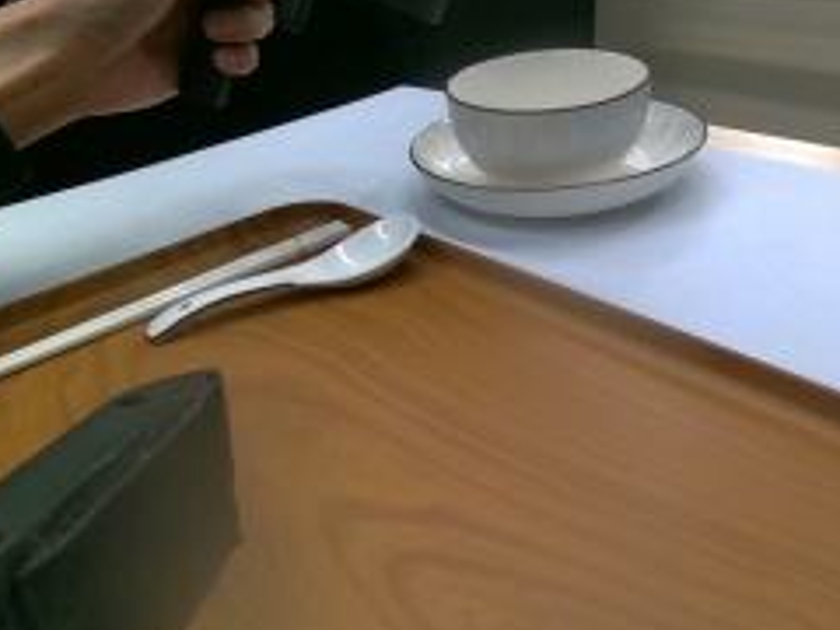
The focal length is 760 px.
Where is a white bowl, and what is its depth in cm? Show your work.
Pixel: (547, 141)
Edge pixels: (449, 115), (645, 115)
Size in the image = 645 - 449 = 196 px
Real size ~ 10.3 cm
Distance = focal length * real size / size in the image = 760 * 10.3 / 196 = 39.9 cm
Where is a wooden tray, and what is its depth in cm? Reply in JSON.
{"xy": [586, 561], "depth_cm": 22.0}
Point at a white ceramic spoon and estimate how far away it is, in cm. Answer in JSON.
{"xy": [372, 250], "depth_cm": 37.6}
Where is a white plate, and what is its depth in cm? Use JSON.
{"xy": [617, 183], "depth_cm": 39.5}
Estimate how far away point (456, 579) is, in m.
0.22
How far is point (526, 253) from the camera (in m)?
0.40
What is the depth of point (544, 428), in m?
0.27
